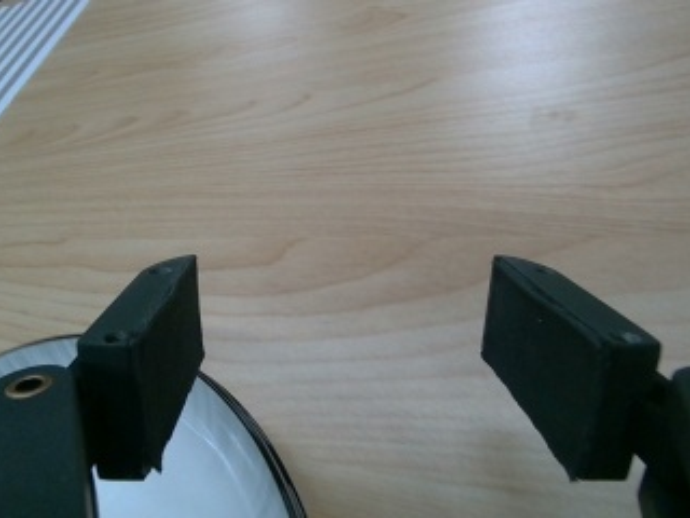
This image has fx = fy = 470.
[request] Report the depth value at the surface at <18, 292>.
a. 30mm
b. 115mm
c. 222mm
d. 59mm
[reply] c.
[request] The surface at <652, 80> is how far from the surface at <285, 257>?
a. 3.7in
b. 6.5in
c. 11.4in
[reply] b.
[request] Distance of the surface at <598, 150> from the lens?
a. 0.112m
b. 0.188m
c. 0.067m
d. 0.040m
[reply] b.
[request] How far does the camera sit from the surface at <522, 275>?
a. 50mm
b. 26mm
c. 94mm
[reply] c.
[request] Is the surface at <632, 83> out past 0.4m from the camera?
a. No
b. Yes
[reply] a.
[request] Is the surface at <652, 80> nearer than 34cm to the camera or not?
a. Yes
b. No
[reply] a.
